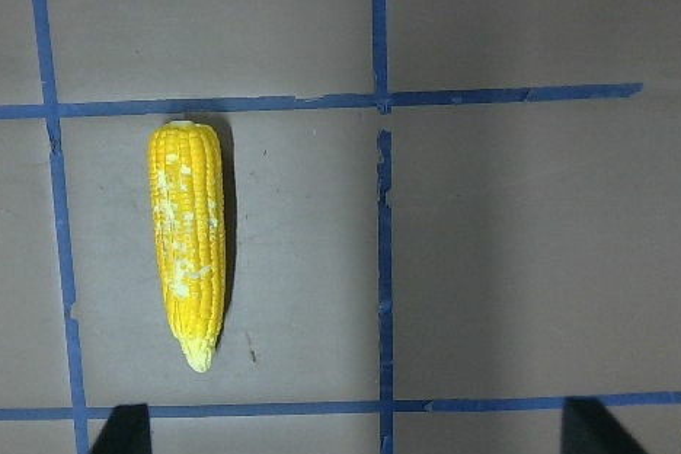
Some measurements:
how should the end effector move to reach the corn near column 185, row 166, relative to itself
Answer in millimeters. Just the number. Count right and down and forward as positive. Answer: [-88, -32, 283]
